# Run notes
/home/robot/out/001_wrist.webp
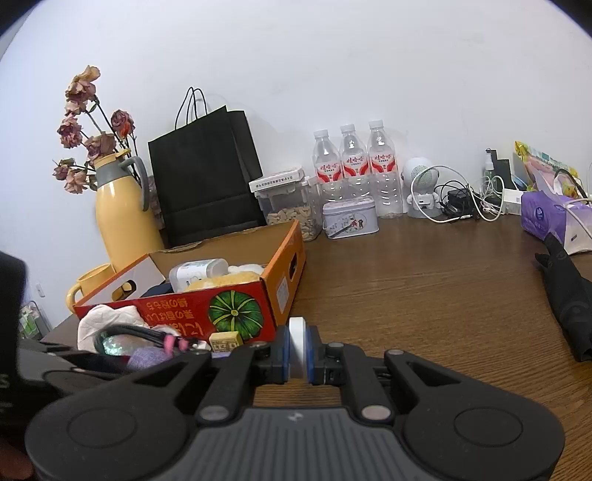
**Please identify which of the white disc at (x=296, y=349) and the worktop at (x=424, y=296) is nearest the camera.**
the white disc

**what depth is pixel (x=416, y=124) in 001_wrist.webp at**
21.3 inches

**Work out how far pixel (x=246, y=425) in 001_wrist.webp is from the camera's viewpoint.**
2.0 inches

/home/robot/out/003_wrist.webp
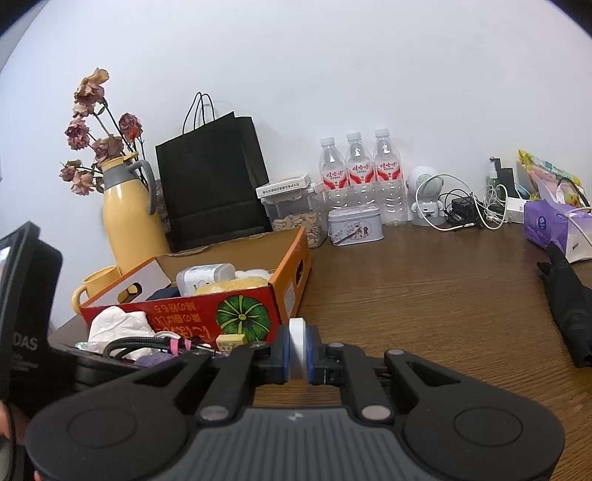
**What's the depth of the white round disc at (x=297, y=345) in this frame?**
4.4 inches

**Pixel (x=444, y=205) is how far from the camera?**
22.1 inches

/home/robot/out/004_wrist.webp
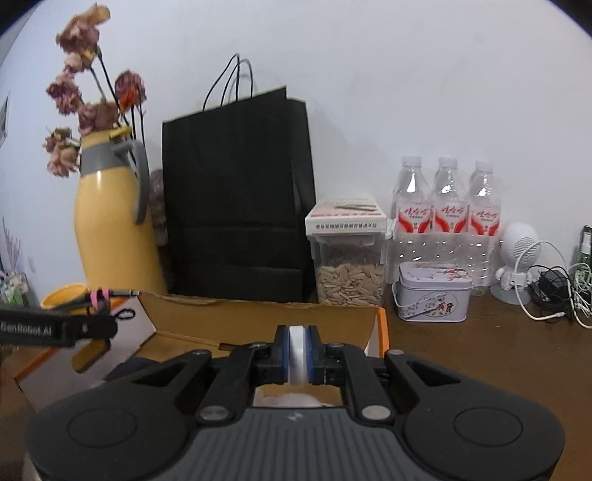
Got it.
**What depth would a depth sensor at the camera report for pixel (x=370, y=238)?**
13.0 inches

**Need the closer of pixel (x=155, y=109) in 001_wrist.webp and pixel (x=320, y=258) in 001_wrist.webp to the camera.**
pixel (x=320, y=258) in 001_wrist.webp

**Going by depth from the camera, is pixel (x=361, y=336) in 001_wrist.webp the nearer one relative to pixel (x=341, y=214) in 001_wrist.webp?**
yes

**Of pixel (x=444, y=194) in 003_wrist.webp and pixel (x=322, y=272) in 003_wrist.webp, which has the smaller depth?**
pixel (x=322, y=272) in 003_wrist.webp

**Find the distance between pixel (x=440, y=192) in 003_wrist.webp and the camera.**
21.8 inches

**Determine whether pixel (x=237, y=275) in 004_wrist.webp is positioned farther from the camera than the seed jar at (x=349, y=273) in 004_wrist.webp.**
yes

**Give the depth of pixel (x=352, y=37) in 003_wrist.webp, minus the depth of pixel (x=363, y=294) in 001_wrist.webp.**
6.4 inches

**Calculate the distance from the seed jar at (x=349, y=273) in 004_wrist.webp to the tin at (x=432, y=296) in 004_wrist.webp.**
4.7 inches

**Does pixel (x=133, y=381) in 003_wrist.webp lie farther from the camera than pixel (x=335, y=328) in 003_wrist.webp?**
no

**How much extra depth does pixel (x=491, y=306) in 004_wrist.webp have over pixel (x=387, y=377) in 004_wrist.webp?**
11.0 inches

